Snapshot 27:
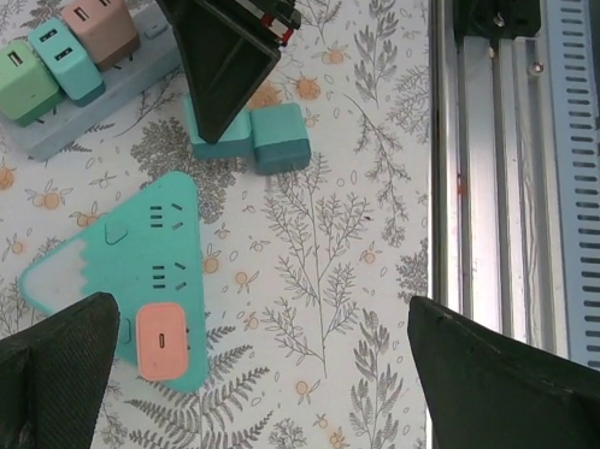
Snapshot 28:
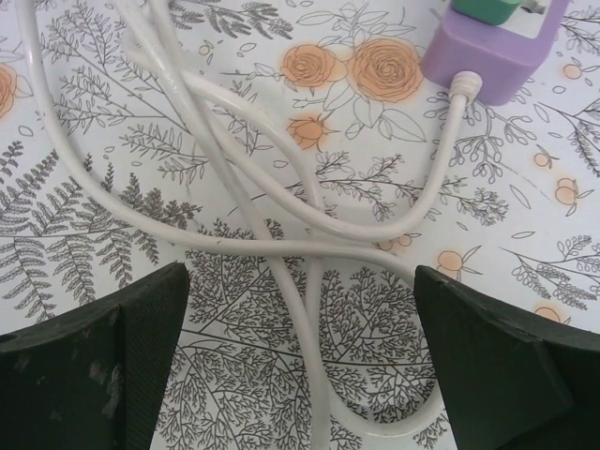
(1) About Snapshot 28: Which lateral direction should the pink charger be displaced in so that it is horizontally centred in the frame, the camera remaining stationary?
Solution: left
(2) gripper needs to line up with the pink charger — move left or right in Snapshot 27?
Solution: left
